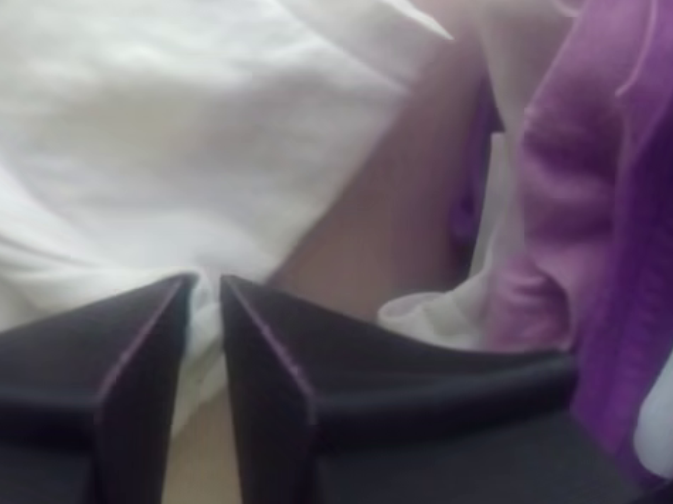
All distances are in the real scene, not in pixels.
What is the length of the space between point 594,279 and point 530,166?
3.0 centimetres

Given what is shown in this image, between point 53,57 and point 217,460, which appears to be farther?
point 217,460

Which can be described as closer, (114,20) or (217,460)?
(114,20)

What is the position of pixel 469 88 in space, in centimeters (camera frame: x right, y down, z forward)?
(4.7, -5.2, 15.5)

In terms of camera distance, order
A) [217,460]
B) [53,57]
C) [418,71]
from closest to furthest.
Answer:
[53,57] → [418,71] → [217,460]

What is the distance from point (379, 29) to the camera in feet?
0.425

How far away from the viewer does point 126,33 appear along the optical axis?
0.369ft

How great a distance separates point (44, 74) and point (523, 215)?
13.3cm

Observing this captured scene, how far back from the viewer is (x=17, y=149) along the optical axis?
0.117m

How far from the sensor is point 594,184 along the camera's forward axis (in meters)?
0.097

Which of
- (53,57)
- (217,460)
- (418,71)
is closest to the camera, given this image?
(53,57)

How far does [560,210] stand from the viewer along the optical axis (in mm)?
105

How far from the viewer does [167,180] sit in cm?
13.1

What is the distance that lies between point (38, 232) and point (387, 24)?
0.119m

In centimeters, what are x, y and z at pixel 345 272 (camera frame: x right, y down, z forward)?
(0.3, 0.7, 16.1)

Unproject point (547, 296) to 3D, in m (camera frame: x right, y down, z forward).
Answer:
(0.052, 0.013, 0.111)

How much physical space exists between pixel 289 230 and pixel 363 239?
0.026 meters

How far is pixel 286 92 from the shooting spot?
12.7 centimetres

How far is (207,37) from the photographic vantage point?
0.387ft

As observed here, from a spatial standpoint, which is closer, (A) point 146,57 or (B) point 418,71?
(A) point 146,57

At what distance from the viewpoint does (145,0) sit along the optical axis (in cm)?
11.2

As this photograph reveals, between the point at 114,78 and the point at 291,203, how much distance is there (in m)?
0.062
